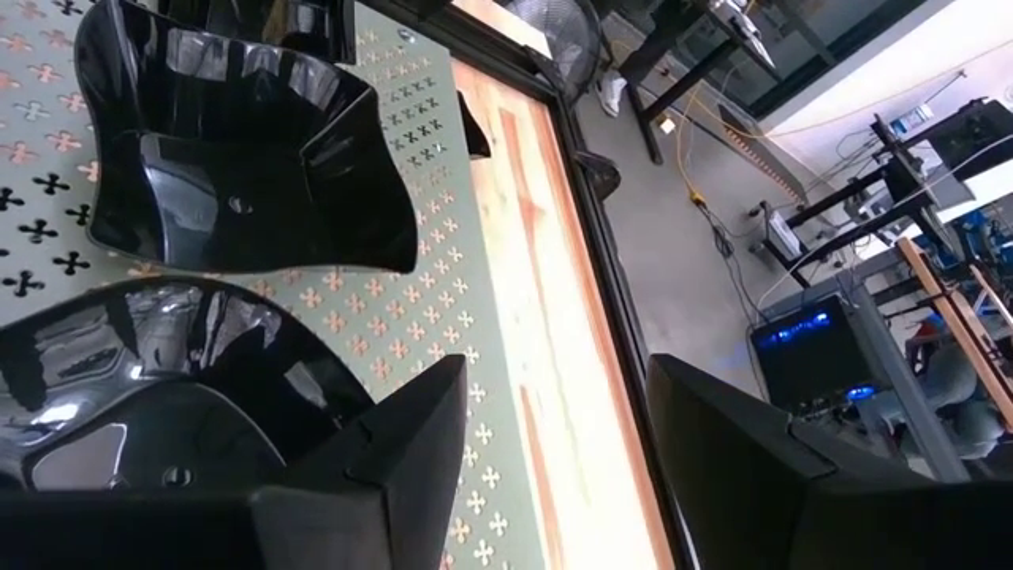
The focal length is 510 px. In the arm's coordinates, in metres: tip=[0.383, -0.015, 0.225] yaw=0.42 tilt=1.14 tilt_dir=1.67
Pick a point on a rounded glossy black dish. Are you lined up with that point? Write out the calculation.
Rounded glossy black dish: at (151, 396)
Going straight down, the gripper lands at: (274, 556)
Error right in the image: about -0.072 m
Error up in the image: about 0.004 m
Image right, in the arm's axes = (cos(yaw), sin(yaw)) = (cos(0.42), sin(0.42)) = (0.913, 0.408)
Image up, in the arm's axes = (-sin(yaw), cos(yaw)) = (-0.408, 0.913)
Move = error right * image right + error up * image up = -0.072 * (0.913, 0.408) + 0.004 * (-0.408, 0.913) = (-0.067, -0.026) m
Goal = tip + move = (0.383, -0.015) + (-0.067, -0.026) = (0.316, -0.041) m
Distance to move = sqrt((-0.067)^2 + (-0.026)^2) = 0.072 m
Lined up (within 0.02 m)? 0.072 >= 0.02, so no
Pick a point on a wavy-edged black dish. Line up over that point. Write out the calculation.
Wavy-edged black dish: at (238, 159)
Going straight down, the gripper lands at: (274, 556)
Error right in the image: about -0.080 m
Error up in the image: about 0.091 m
Image right, in the arm's axes = (cos(yaw), sin(yaw)) = (cos(0.42), sin(0.42)) = (0.913, 0.408)
Image up, in the arm's axes = (-sin(yaw), cos(yaw)) = (-0.408, 0.913)
Move = error right * image right + error up * image up = -0.080 * (0.913, 0.408) + 0.091 * (-0.408, 0.913) = (-0.110, 0.050) m
Goal = tip + move = (0.383, -0.015) + (-0.110, 0.050) = (0.273, 0.035) m
Distance to move = sqrt((-0.110)^2 + 0.050^2) = 0.121 m
Lined up to begin with (within 0.02 m)? 0.121 >= 0.02, so no
